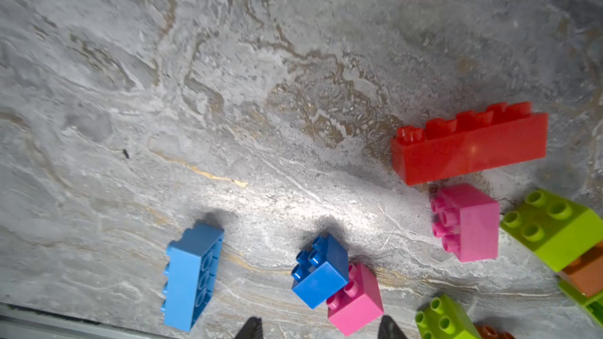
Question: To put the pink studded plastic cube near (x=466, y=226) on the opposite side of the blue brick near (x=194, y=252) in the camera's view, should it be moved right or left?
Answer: left

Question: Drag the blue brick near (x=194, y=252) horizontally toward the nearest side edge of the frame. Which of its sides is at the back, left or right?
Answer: right

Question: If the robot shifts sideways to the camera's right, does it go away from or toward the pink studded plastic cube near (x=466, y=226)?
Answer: toward

